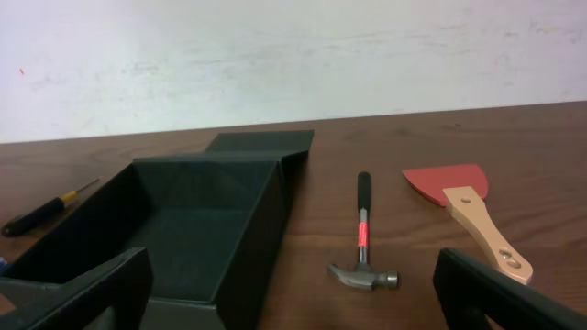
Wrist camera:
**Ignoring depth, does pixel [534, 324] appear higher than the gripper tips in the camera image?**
no

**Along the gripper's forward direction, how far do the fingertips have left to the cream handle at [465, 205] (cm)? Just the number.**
20.4

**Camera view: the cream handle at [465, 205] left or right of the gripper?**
right

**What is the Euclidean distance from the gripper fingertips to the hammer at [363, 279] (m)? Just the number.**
0.198

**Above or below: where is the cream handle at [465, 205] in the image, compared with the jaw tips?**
above

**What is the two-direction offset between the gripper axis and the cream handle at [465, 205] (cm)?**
18.9 to the right; 10.5 down

